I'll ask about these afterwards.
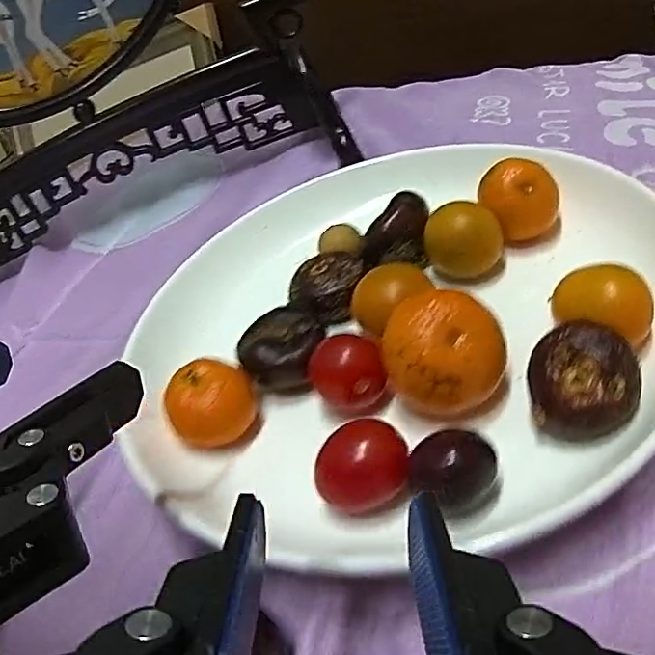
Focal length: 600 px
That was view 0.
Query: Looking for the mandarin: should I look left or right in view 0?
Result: left
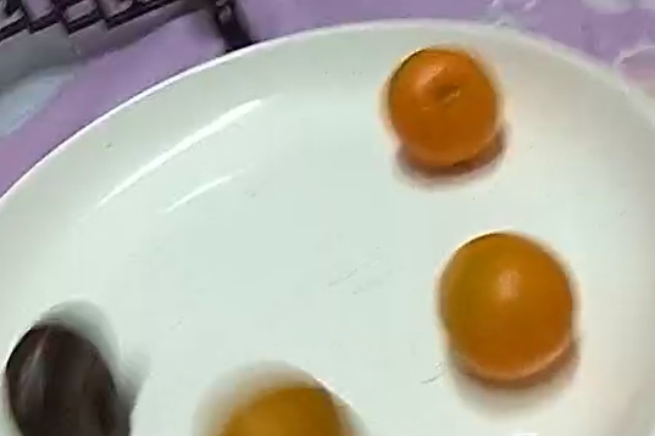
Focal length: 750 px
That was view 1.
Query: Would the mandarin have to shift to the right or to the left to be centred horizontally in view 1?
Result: left
